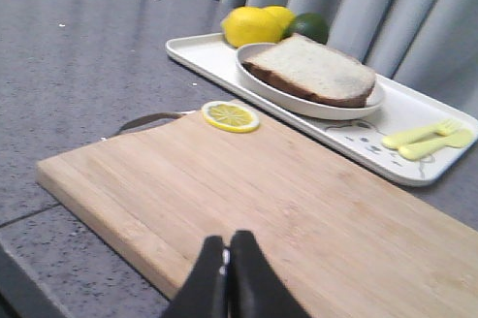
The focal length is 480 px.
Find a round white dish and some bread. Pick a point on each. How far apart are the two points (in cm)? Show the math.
Round white dish: at (303, 107), depth ≈ 52.8 cm
Bread: at (300, 67), depth ≈ 56.5 cm
Difference across the image ≈ 5.0 cm
Depth difference = 56.5 − 52.8 = 3.7 cm
Total distance = √(difference across the image² + depth difference²) = √(5.0² + 3.7²) = 6.2 cm
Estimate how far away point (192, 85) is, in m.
0.568
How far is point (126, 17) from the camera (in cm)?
73.3
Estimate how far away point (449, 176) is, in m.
0.513
